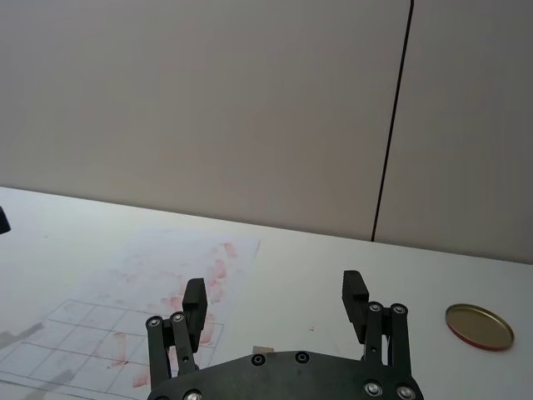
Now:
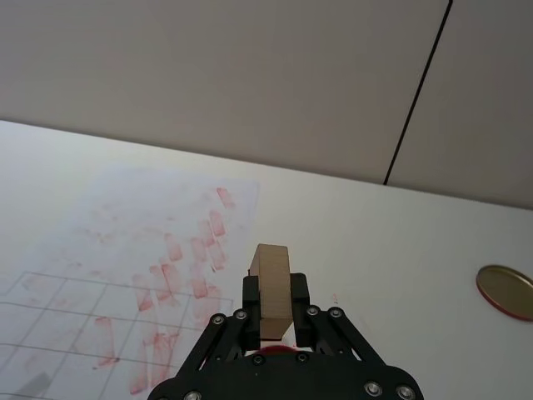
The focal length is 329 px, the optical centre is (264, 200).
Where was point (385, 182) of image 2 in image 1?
[372, 239]
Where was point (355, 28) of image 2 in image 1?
[327, 117]
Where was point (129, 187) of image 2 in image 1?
[153, 242]
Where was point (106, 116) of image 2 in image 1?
[141, 190]
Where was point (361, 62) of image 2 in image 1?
[335, 141]
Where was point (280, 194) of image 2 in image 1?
[276, 248]
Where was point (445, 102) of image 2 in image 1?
[408, 168]
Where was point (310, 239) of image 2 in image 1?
[297, 282]
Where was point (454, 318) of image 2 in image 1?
[420, 346]
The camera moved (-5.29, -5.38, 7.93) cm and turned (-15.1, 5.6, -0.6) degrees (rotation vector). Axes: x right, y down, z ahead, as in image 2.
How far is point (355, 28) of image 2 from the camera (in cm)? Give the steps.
Match in image 1: (327, 117)
Lens distortion: small
Corrected for the turn = (327, 117) rotated by (15.1, -5.6, 0.6) degrees = (300, 18)
Disparity in x = 300 - 355 = -55 px
Pixels from centre = 300 - 264 = 36 px
Depth = (focal length * move right - pixels from centre * move ahead) / disparity = (329 * (-5.29) - 36 * 7.93) / (-55) = (-1740.41 - 285.48) / (-55) = -2025.89 / (-55) = 36.8 cm
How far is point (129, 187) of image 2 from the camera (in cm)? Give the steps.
Match in image 1: (153, 242)
Lens distortion: small
Corrected for the turn = (153, 242) rotated by (15.1, -5.6, 0.6) degrees = (115, 153)
Disparity in y = 153 - 187 = -34 px
Pixels from centre = 153 - 200 = -47 px
Depth = (focal length * move down - pixels from centre * move ahead) / disparity = (329 * (-5.38) - (-47) * 7.93) / (-34) = (-1770.02 - (-372.71)) / (-34) = -1397.31 / (-34) = 41.1 cm
